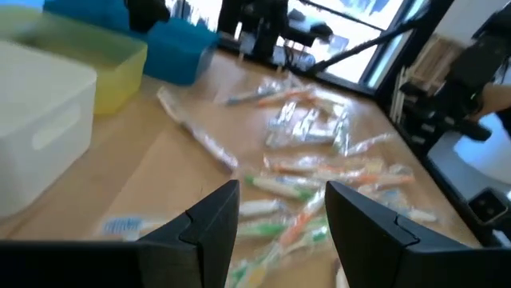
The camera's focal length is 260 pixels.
### In the wrist camera, up or down from the end effector centerline, how far is the white bin seen at <46, 82> in centimeters?
up: 3.2

### Tool tip moves 18 cm along its heading. Still short of the white bin seen at <46, 82> afterwards? Yes or no?
No

### side-to-side offset of the white bin seen at <46, 82> from fingertips
Use centimeters.
left: 19.1

